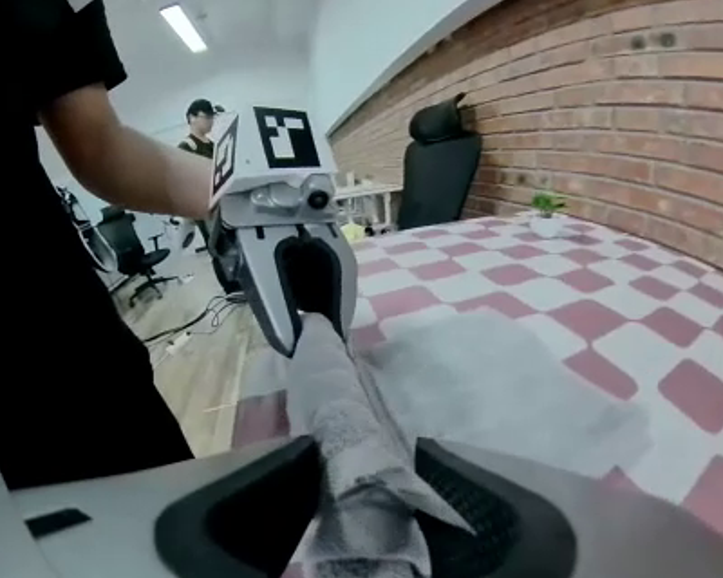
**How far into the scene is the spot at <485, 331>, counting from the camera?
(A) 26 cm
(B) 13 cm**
(A) 26 cm

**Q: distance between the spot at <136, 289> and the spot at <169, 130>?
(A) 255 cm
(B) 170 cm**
(A) 255 cm

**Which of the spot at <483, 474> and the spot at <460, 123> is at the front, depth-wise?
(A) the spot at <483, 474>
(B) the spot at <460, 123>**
(A) the spot at <483, 474>

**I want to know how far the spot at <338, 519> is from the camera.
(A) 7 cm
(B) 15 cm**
(A) 7 cm

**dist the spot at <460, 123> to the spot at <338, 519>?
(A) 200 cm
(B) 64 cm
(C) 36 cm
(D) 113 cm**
(D) 113 cm

